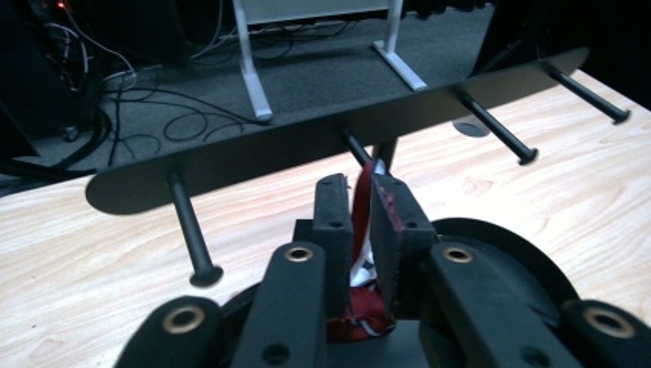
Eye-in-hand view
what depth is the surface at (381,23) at 2022 millimetres
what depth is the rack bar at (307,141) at 129 millimetres
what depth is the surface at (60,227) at 319 millimetres
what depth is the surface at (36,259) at 297 millimetres
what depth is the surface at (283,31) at 1937 millimetres
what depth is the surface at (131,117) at 1423 millimetres
